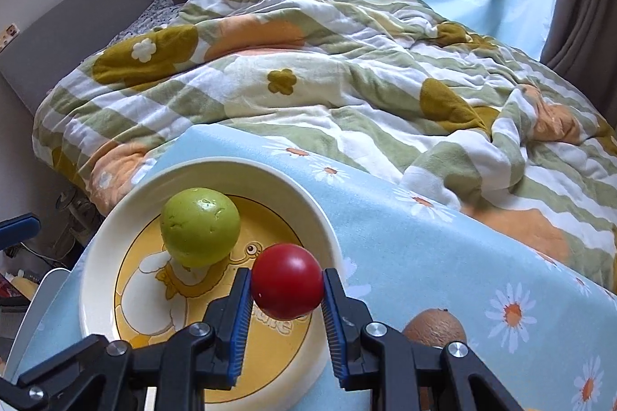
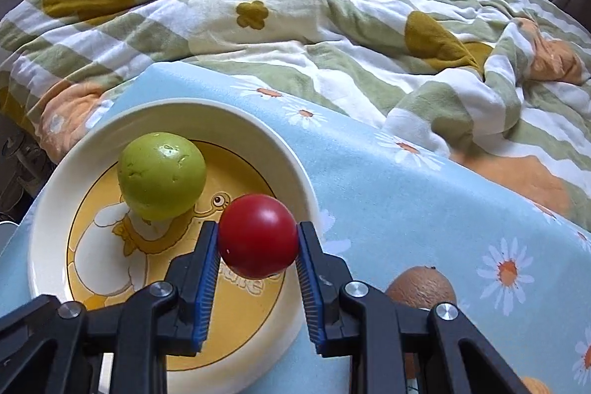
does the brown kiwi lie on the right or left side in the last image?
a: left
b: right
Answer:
b: right
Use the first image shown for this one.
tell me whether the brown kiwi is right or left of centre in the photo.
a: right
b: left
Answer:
a: right
